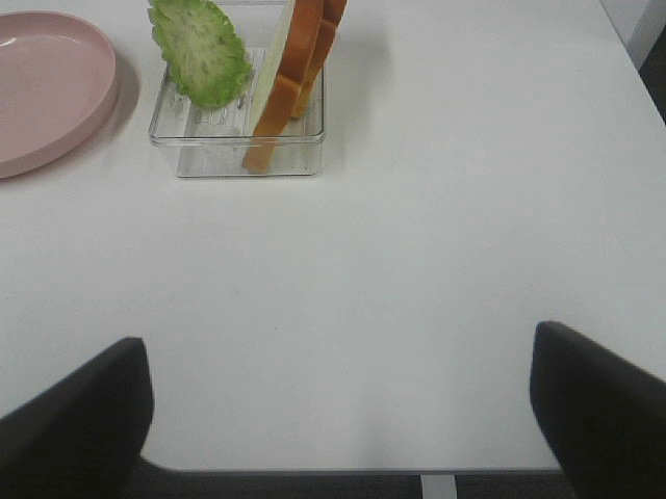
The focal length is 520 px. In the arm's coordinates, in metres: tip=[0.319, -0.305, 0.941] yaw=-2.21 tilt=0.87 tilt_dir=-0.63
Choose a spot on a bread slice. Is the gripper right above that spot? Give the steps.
Bread slice: pixel (281, 78)
Where the gripper would land: (327, 456)
Offset right in the image ~ -0.031 m
Offset up in the image ~ 0.223 m
Image right, in the arm's axes = (cos(yaw), sin(yaw)) = (cos(-2.21), sin(-2.21)) = (-0.597, -0.803)
Image up, in the arm's axes = (-sin(yaw), cos(yaw)) = (0.803, -0.597)
Move = offset right * image right + offset up * image up = -0.031 * (-0.597, -0.803) + 0.223 * (0.803, -0.597) = (0.198, -0.108) m
Goal = tip + move = (0.319, -0.305) + (0.198, -0.108) = (0.517, -0.413) m
Length of the move = sqrt(0.198**2 + (-0.108)**2) = 0.226 m
Lined up (within 0.02 m)? 0.226 >= 0.02, so no
